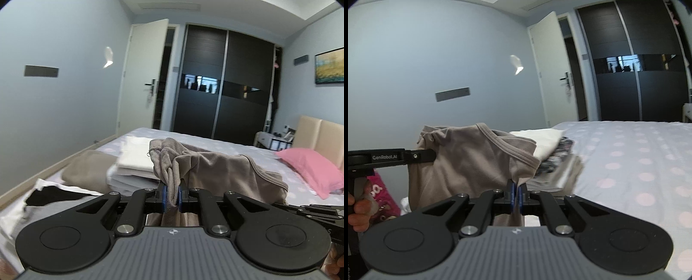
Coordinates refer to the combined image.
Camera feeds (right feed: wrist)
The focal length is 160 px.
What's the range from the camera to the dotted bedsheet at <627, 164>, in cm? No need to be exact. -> Close to 62 centimetres.
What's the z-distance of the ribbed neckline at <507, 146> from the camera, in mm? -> The depth is 154 millimetres.
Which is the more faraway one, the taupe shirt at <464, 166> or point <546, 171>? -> Point <546, 171>, it's more distant.
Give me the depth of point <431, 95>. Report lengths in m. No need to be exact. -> Roughly 1.41 metres from the viewpoint.
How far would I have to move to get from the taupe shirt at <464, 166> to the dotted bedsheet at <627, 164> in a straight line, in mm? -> About 729 millimetres apart.
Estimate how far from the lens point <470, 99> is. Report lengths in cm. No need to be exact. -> Looks like 174 centimetres.
